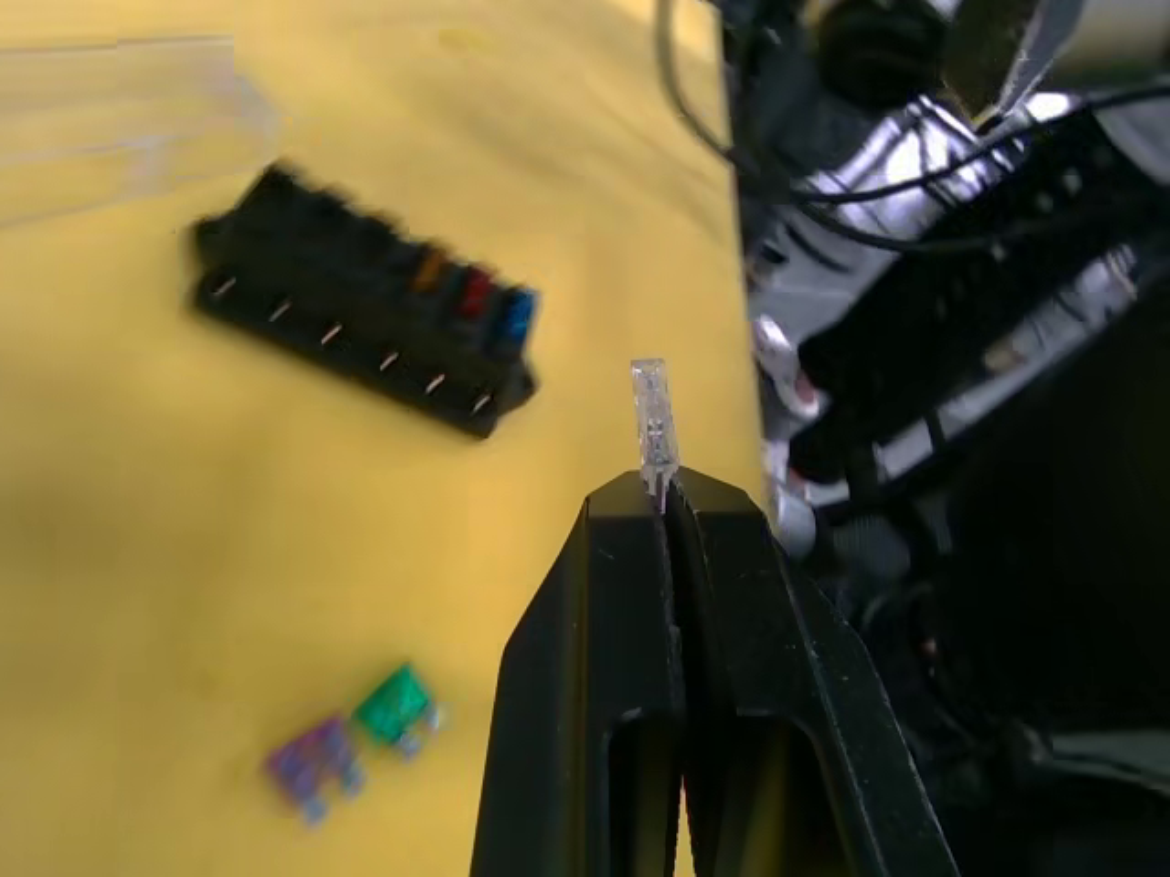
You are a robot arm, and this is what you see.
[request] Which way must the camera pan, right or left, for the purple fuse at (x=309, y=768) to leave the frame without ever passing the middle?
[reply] right
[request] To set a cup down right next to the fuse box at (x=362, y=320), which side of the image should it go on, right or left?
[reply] left
